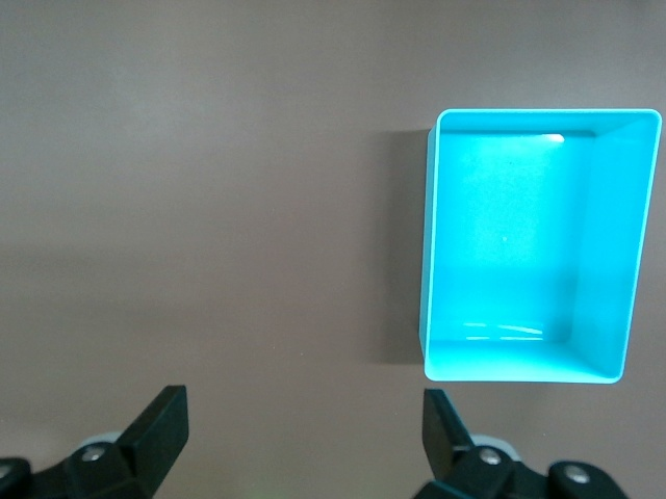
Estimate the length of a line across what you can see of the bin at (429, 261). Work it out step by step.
Actual size ≈ 32.1 cm
Edge pixels: (534, 381), (544, 109)
Size in the image = sqrt((544 - 534)^2 + (381 - 109)^2) = 272 px
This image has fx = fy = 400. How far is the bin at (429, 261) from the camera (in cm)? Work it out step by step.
Depth = focal length * actual size / size in the image = 400 * 32.1 / 272 = 47.2 cm
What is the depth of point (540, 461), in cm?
62.0
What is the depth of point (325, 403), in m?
0.615
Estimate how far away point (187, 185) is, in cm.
56.0
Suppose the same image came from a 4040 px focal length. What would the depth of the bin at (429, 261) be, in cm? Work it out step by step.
Depth = focal length * actual size / size in the image = 4040 * 32.1 / 272 = 476.8 cm
